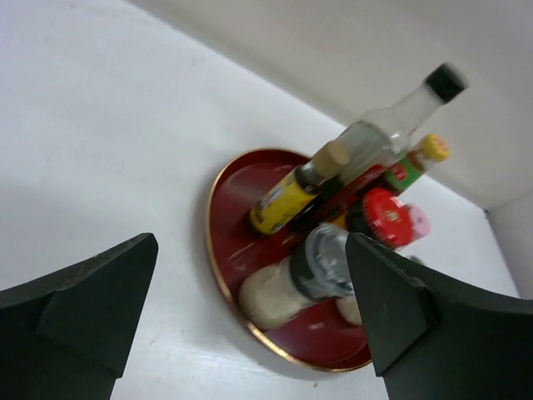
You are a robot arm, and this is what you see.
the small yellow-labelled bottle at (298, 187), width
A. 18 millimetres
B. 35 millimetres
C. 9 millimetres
B. 35 millimetres
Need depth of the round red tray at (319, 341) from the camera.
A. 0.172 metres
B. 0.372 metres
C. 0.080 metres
B. 0.372 metres
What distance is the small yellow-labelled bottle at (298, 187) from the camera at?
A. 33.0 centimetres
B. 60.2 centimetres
A. 33.0 centimetres
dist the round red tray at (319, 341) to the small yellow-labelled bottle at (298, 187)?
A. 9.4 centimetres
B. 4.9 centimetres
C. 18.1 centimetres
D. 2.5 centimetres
C. 18.1 centimetres
